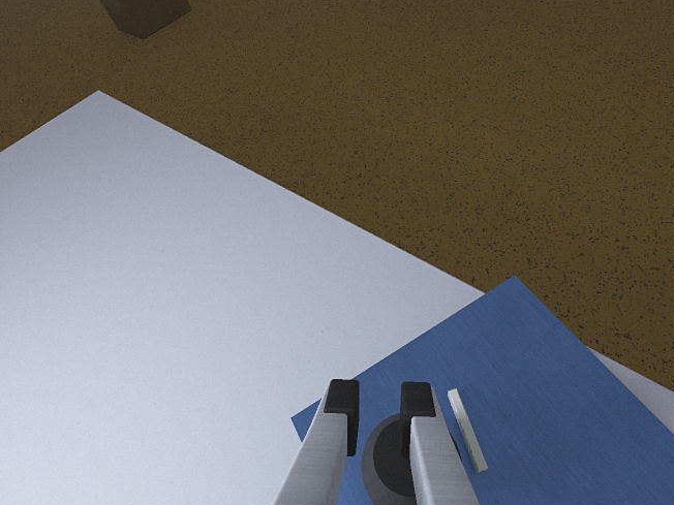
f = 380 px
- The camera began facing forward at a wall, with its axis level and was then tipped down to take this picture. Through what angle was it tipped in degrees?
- 54°
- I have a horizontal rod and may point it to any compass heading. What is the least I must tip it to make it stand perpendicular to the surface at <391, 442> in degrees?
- 90°
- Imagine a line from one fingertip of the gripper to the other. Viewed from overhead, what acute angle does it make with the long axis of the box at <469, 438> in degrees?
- 73°
